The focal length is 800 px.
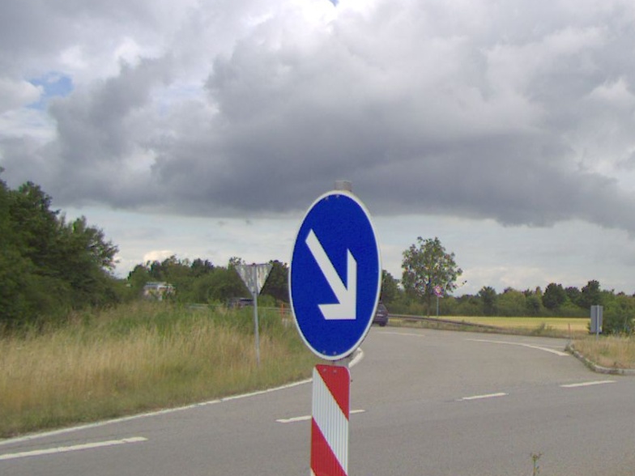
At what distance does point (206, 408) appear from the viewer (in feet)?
34.9

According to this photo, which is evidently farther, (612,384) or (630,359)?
(630,359)

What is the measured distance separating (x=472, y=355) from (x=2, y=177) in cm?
2514

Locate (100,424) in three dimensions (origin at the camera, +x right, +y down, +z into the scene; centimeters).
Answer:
(-247, 208, 942)

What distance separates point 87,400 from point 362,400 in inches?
164

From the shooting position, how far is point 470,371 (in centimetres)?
1510

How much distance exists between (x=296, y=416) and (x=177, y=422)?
1.37 metres

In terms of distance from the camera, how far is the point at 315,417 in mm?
9686

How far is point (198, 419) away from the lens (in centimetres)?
947

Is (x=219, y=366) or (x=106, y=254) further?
(x=106, y=254)

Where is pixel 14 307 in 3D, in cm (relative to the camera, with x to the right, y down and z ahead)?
(-965, 220, 2692)

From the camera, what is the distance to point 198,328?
19314 millimetres

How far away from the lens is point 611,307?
45.1 m

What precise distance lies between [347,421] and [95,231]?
3383cm

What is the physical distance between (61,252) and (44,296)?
8.98 meters

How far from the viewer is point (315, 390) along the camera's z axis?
12.3 m

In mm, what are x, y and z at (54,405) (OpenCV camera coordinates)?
(-3520, 2201, 11193)

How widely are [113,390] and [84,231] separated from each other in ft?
92.0

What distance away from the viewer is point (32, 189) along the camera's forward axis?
37.1 meters

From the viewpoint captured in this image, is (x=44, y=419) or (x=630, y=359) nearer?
(x=44, y=419)

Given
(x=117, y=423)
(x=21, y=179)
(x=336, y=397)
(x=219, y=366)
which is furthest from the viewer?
(x=21, y=179)

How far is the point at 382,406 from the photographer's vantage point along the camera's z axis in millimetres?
10507

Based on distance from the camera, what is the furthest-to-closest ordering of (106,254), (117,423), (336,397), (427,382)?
(106,254) → (427,382) → (336,397) → (117,423)
